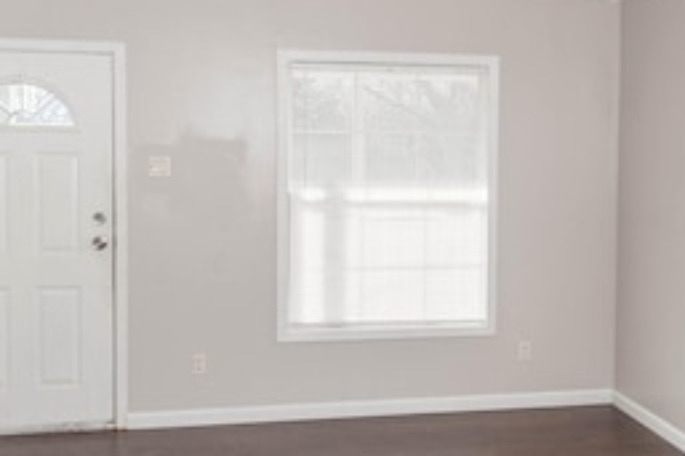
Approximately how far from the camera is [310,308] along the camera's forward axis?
14.3 ft

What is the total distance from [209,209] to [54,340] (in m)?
1.07

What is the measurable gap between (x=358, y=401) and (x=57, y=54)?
2.51m

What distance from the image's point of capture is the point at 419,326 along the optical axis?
4413 mm

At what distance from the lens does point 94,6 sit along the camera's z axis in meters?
4.04

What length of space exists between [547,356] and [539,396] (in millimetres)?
243

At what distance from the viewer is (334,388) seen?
437 cm

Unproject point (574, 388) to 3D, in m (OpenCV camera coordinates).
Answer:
(1.41, 0.96, 4.54)

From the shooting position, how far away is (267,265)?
426 cm

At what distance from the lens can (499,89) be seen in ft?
14.2

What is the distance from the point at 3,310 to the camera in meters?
4.12

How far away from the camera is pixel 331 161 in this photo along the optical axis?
4.30 m

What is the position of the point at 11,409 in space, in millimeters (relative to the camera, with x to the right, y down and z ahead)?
(-1742, 952, 4166)

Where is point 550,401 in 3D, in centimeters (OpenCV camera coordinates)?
(126, 103, 452)

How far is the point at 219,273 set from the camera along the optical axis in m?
4.23

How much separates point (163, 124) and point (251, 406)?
164cm

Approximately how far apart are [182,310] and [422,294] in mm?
1360

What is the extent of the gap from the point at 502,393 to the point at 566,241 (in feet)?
3.22
